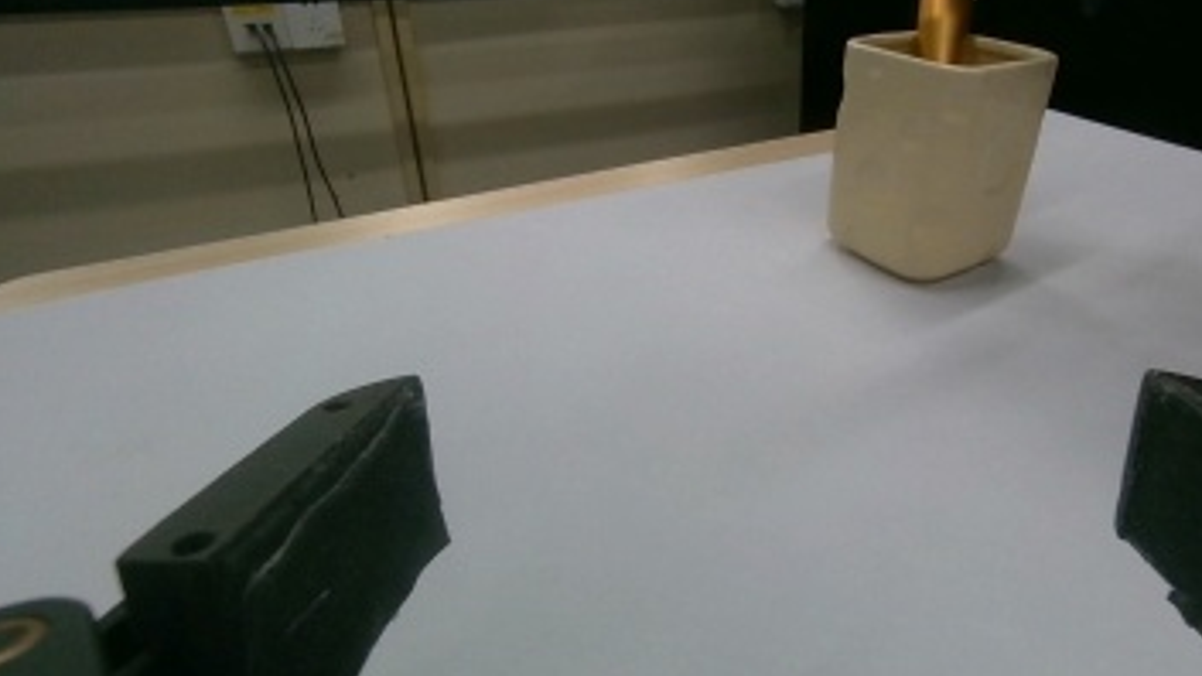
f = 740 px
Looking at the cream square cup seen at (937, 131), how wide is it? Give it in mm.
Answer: around 94 mm
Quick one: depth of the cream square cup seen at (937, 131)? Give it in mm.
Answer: around 337 mm
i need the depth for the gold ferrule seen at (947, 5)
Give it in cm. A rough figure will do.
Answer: around 37 cm
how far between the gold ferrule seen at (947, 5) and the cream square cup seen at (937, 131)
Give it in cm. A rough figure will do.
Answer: around 9 cm
